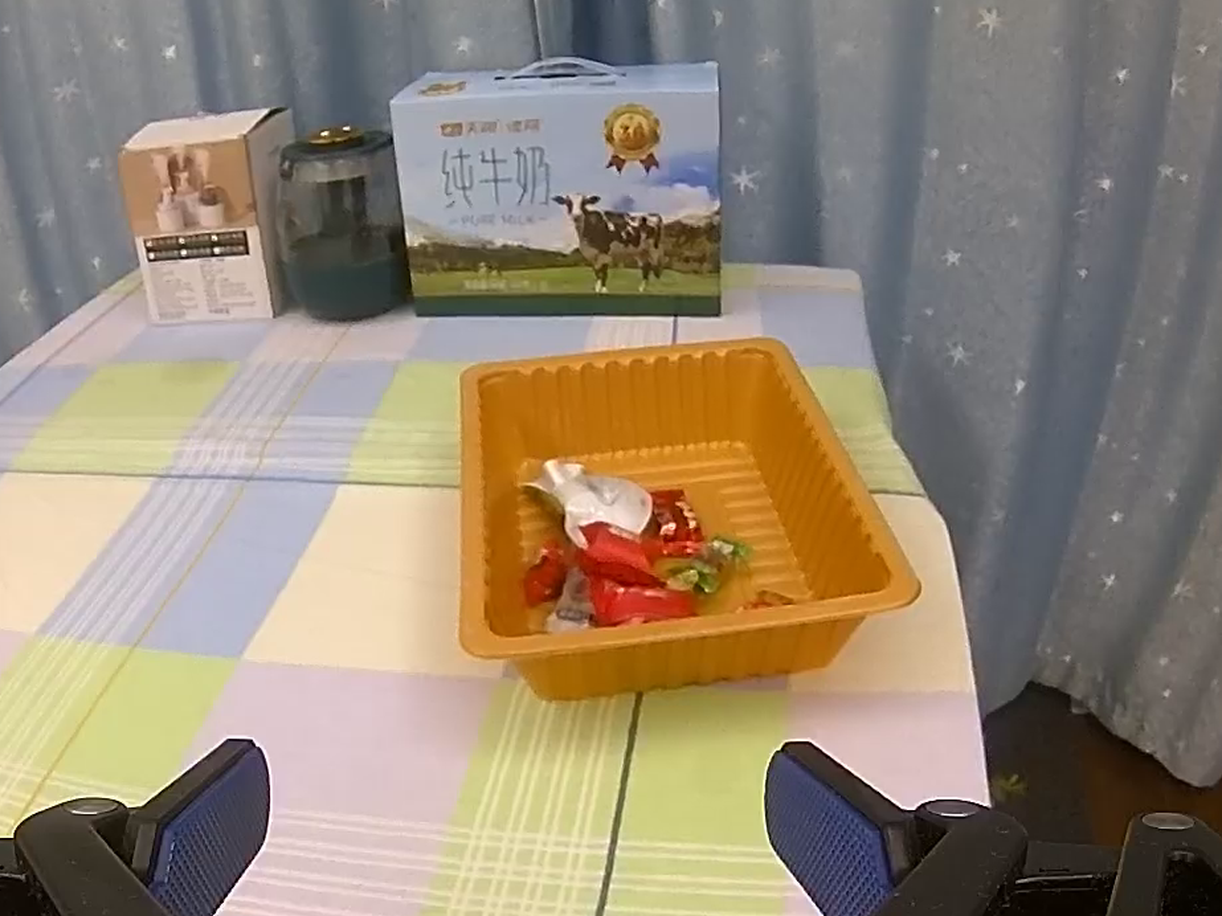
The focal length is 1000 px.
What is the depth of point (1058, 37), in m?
0.79
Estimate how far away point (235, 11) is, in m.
0.96
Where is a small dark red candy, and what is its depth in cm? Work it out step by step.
Position in the image: (620, 605)
Endpoints: (591, 600), (694, 600)
Span in the image = 694 - 591 = 103 px
True span ~ 5.3 cm
Distance = focal length * true span / span in the image = 1000 * 5.3 / 103 = 51.5 cm
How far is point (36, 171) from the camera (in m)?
1.13
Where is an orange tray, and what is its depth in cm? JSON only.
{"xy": [730, 425], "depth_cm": 67.0}
